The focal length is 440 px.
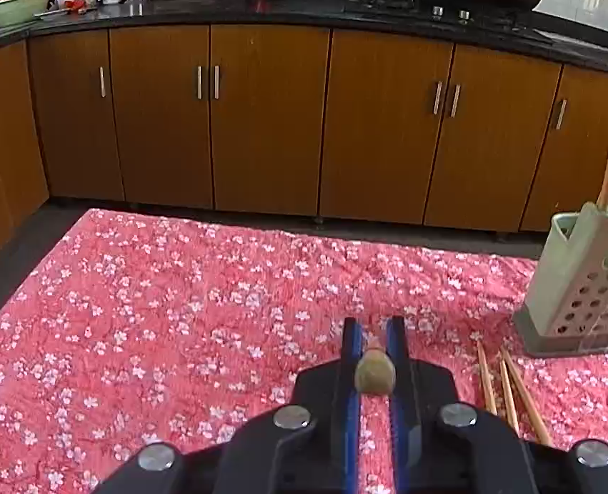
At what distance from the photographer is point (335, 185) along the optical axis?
150.3cm

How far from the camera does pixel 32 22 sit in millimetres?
1371

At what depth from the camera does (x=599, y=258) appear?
0.25 meters

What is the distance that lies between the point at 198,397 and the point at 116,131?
1.42m

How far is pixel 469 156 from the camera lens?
4.536ft

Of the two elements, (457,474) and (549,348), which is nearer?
(457,474)

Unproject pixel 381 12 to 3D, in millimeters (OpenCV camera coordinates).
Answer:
(236, -772, 1285)

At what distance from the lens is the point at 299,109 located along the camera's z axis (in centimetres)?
135.3

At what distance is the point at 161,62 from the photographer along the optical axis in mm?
1300

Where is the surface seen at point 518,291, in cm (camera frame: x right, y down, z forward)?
(20.3, 4.5, 38.4)

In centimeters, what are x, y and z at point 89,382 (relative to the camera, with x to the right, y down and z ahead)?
(-16.0, 9.9, 28.6)

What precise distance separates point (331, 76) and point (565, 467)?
134.3 centimetres

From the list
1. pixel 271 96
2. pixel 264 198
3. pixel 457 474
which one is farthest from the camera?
pixel 264 198

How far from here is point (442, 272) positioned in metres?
0.41

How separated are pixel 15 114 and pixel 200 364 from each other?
1.54m

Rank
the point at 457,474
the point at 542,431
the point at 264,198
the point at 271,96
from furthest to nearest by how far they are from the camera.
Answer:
the point at 264,198
the point at 271,96
the point at 542,431
the point at 457,474

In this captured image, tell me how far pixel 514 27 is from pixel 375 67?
2.028ft

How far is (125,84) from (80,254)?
116.7 cm

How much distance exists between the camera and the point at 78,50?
1.29m

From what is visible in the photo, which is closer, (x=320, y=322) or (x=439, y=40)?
(x=320, y=322)

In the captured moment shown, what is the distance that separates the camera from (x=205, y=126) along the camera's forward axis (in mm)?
1420

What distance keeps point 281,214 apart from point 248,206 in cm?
12.3

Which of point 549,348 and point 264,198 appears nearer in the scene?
point 549,348
